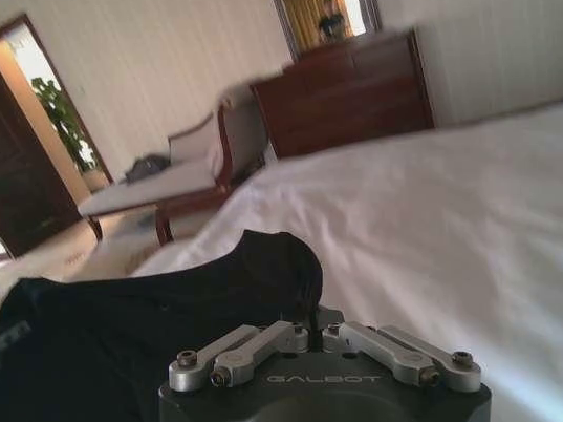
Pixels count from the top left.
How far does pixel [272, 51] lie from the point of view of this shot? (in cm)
329.7 cm
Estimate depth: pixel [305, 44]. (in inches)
124.3 in
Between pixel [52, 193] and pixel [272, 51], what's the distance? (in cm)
313.7 cm
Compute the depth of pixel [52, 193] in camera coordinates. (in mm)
4764 mm
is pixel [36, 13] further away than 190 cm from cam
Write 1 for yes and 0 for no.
1
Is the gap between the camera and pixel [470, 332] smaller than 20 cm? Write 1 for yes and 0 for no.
0
